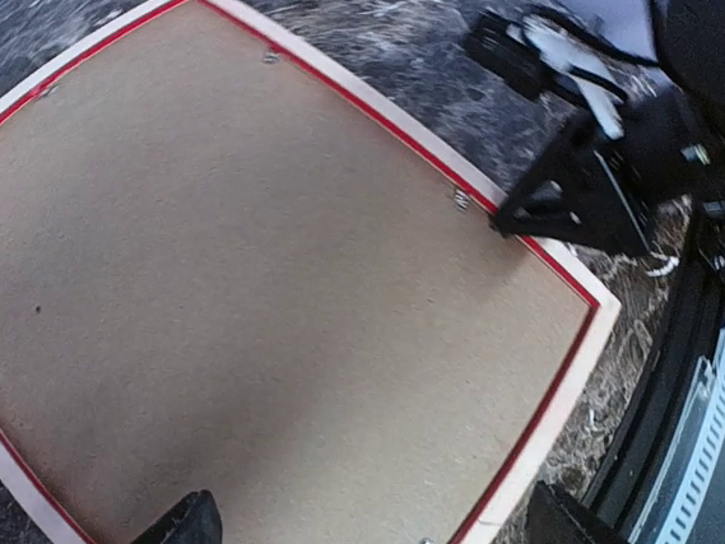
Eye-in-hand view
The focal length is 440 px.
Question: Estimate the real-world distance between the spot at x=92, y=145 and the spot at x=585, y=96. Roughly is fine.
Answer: 29 centimetres

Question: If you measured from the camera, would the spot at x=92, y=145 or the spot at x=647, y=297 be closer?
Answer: The spot at x=92, y=145

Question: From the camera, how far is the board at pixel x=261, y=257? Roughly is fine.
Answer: 24 centimetres

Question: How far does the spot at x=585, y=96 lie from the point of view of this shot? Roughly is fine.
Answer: 18 centimetres

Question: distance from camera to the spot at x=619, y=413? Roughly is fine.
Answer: 26 centimetres

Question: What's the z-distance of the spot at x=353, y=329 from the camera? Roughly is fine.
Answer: 24 centimetres

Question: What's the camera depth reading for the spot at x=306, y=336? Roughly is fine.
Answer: 23 centimetres

